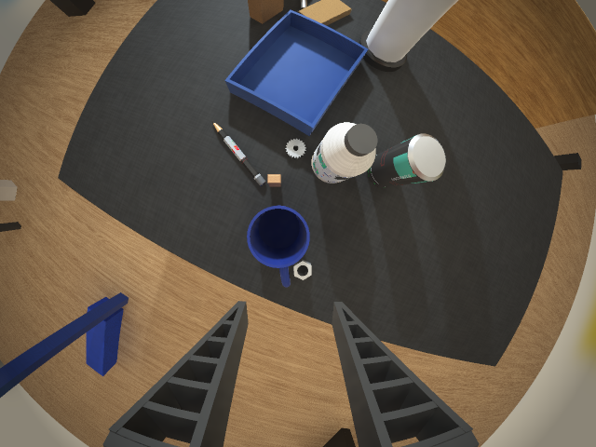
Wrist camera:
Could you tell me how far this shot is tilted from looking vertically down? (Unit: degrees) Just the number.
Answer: 6
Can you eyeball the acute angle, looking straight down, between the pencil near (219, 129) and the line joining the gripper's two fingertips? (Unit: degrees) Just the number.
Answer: 50
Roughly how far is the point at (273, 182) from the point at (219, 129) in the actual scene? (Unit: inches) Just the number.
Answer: 5
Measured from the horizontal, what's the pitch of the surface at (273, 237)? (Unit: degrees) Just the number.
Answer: 0
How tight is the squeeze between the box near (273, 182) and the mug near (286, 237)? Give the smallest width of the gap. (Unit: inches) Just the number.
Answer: 1
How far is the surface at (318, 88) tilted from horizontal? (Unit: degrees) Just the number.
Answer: 0
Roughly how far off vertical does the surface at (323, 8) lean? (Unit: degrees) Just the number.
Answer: 90
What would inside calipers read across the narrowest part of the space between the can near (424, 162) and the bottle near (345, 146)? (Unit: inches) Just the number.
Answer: 1
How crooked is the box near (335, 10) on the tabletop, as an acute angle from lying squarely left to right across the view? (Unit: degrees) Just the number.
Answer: 42
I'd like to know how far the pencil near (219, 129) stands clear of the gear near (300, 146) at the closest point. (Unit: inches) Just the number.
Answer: 2
